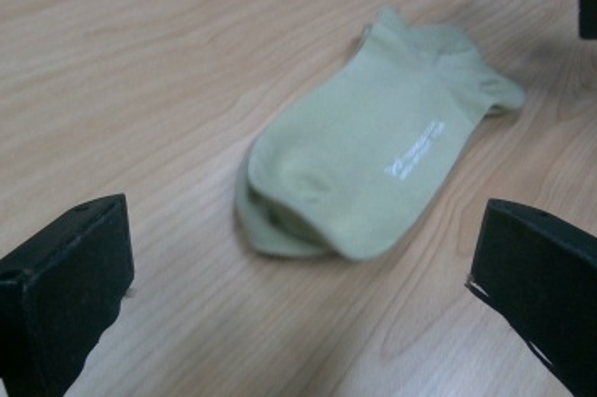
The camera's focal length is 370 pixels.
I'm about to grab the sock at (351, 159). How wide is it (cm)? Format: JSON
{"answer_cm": 7.7}

